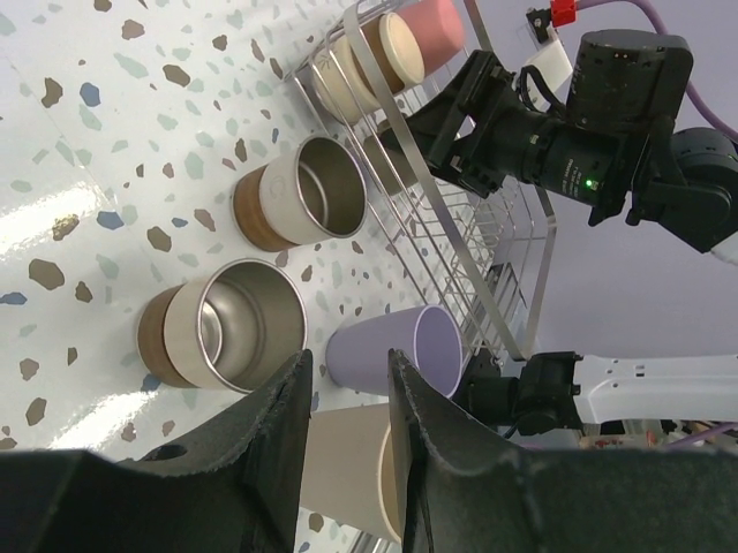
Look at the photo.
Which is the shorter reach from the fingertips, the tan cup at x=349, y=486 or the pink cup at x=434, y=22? Between the tan cup at x=349, y=486 and the pink cup at x=434, y=22, the closer to the fingers is the tan cup.
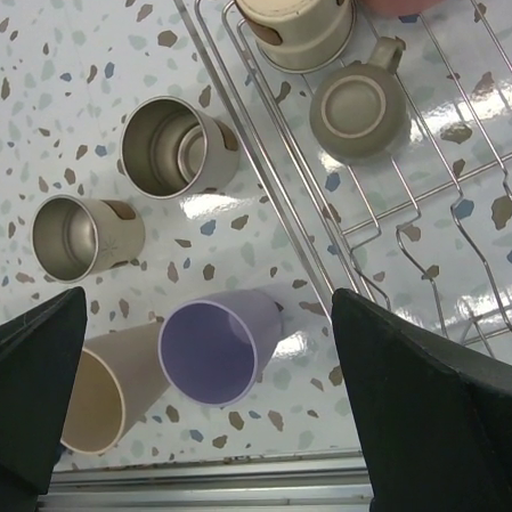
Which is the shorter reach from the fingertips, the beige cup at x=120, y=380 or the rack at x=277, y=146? Between the beige cup at x=120, y=380 and the rack, the closer to the fingers is the beige cup.
